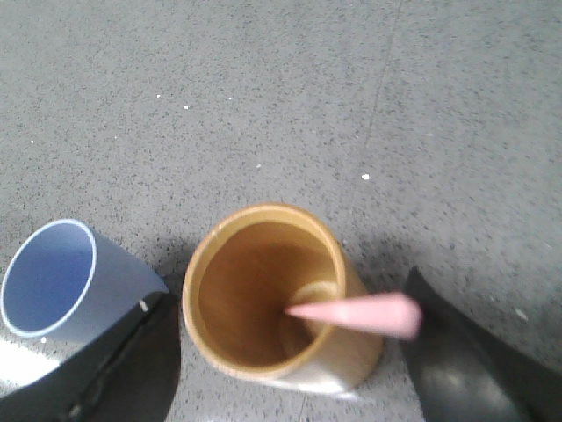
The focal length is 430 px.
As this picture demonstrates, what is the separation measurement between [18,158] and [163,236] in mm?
264

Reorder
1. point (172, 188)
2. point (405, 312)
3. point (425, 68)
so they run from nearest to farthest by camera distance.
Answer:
point (405, 312) → point (425, 68) → point (172, 188)

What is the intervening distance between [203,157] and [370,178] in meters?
0.170

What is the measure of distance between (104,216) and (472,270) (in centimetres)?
34.3

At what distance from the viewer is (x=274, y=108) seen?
427 mm

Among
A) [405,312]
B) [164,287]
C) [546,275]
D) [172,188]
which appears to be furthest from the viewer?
[172,188]

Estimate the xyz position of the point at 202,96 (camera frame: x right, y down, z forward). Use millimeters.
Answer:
(-83, -114, 472)

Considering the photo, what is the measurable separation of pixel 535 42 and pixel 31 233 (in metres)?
0.518

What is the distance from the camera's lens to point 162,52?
20.92 inches

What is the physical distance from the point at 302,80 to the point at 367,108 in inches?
3.14

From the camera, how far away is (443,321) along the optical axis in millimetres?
91

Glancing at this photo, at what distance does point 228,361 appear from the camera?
191 millimetres

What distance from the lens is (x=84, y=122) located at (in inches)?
20.61

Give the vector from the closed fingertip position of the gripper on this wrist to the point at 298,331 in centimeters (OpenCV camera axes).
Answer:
(1.1, 6.1, 19.2)

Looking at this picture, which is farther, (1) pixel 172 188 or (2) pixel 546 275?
(1) pixel 172 188

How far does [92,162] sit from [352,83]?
296 millimetres

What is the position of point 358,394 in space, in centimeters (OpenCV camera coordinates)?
(5.3, 12.8, 28.8)

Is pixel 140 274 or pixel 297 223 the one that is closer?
pixel 297 223

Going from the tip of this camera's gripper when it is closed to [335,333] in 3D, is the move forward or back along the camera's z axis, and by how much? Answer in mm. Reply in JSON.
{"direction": "forward", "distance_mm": 73}

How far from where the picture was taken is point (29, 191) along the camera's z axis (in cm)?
50.2

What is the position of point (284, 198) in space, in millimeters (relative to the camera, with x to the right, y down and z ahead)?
(5, -2, 377)

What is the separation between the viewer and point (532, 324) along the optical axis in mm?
272

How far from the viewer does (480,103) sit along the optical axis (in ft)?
1.155

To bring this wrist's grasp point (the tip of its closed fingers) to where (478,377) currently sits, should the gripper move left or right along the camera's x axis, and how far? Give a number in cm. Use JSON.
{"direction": "right", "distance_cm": 3.1}

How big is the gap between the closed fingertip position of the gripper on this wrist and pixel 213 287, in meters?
0.118

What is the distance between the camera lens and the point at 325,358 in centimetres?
19.5

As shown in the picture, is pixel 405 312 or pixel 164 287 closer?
pixel 405 312
